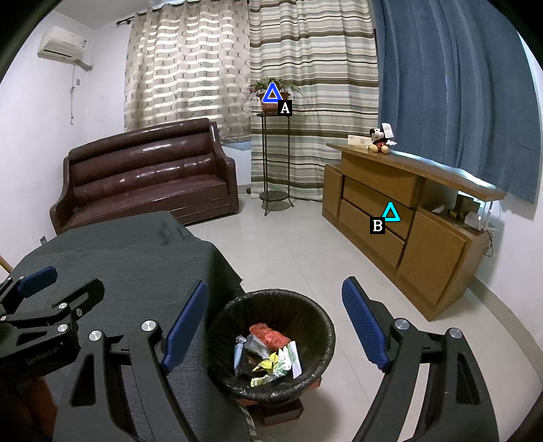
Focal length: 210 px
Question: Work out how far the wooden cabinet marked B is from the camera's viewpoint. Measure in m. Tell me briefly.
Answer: Roughly 1.01 m.

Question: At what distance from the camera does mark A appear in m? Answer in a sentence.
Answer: That's 1.50 m.

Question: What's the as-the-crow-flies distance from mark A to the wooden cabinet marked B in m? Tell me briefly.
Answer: Somewhere around 1.34 m.

